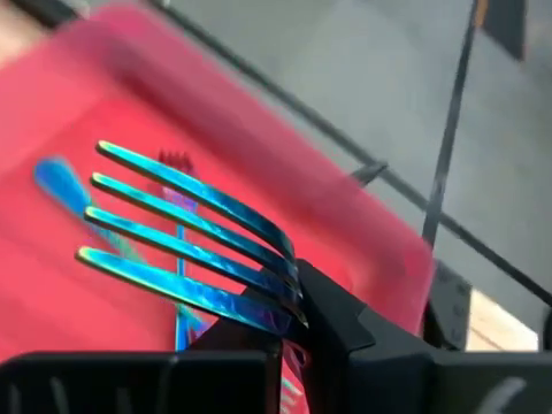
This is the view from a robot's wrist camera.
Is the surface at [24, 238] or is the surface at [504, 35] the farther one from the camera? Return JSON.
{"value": "surface at [504, 35]"}
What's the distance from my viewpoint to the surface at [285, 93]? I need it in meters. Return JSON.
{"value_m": 1.55}
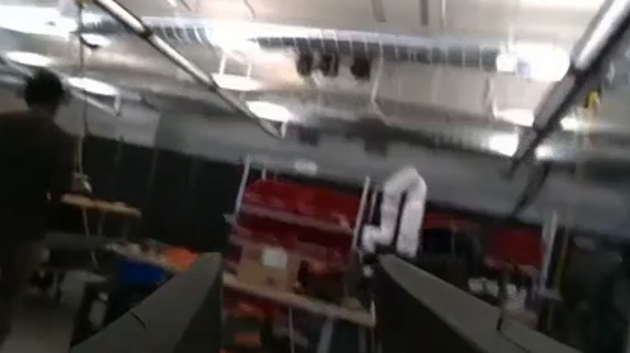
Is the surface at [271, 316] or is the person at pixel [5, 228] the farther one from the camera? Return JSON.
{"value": "surface at [271, 316]"}
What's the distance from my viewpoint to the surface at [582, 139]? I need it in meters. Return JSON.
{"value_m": 3.94}
